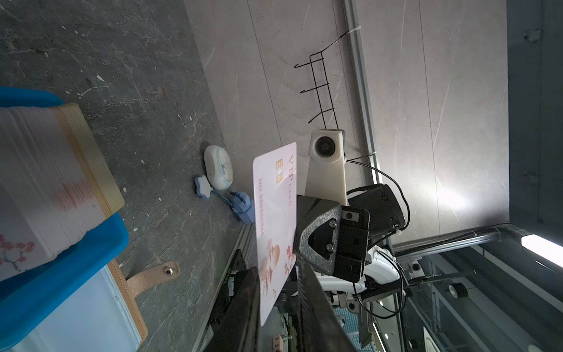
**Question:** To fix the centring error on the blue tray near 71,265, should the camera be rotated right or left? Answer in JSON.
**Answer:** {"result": "left"}

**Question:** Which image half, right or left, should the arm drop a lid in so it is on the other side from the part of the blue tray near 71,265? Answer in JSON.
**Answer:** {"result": "right"}

